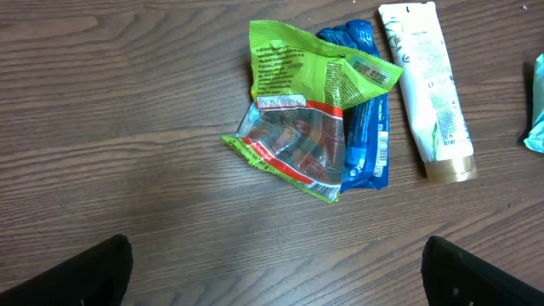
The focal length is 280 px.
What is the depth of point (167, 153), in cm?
27.9
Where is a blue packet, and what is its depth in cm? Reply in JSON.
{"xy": [366, 127], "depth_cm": 27.8}
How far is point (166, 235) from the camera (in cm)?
27.6
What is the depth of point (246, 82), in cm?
29.6
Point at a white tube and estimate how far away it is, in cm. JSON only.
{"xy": [429, 85], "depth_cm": 29.8}
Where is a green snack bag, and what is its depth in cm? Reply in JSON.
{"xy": [310, 127], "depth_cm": 27.2}
